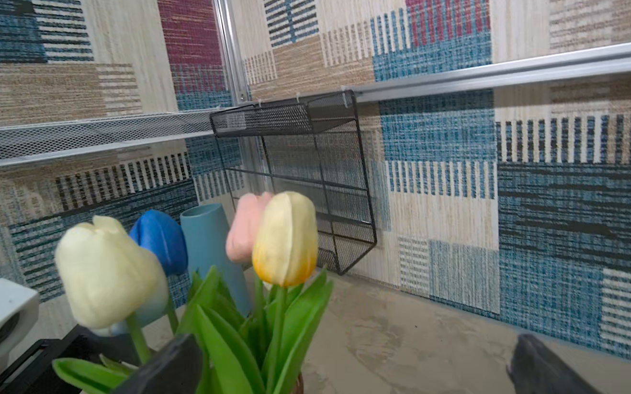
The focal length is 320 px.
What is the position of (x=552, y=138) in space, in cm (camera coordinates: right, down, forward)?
(34.4, -7.9, 42.3)

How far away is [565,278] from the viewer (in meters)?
0.461

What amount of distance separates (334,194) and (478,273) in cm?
34.3

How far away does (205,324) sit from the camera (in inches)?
6.95

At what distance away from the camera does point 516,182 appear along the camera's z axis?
475mm

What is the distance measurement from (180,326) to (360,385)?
0.369 metres

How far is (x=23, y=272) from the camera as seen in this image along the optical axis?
2.137 feet

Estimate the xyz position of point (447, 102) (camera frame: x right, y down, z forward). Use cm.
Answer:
(22.5, -15.1, 51.5)

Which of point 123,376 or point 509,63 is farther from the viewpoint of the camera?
point 509,63

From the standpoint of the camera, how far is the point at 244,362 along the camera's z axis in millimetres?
186

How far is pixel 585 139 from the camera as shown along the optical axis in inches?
15.60

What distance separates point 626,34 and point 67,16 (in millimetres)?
897

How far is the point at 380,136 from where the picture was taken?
2.068 ft

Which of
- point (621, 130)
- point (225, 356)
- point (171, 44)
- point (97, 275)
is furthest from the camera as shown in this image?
point (171, 44)

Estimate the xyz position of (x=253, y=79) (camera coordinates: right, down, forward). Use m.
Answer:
(-0.156, -0.288, 0.847)

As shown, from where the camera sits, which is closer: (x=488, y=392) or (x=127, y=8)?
(x=488, y=392)

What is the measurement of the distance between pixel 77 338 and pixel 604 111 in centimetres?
59.3

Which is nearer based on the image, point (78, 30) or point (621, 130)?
point (621, 130)

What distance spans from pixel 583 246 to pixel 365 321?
0.368 m

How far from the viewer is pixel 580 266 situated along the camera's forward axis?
0.444 m

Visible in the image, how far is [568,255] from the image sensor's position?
452mm

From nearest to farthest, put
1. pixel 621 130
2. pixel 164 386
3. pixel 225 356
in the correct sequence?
pixel 164 386
pixel 225 356
pixel 621 130

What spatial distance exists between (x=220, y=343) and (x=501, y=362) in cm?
44.1
